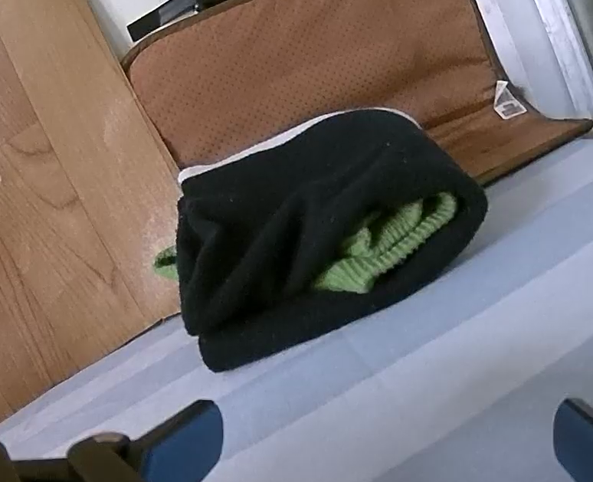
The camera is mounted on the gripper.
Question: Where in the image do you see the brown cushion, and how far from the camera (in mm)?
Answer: (306,39), 498 mm

